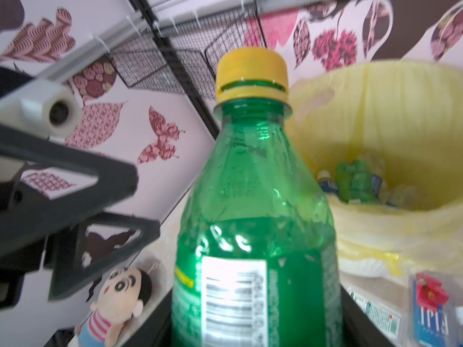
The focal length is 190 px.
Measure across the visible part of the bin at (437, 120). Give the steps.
True size ≈ 27.9 cm
Opposite edges: (402, 59), (410, 273)
Apparent size = √((410 − 402)² + (273 − 59)²) = 214 px
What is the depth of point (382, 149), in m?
0.402
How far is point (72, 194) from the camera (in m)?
0.086
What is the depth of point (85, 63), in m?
0.442
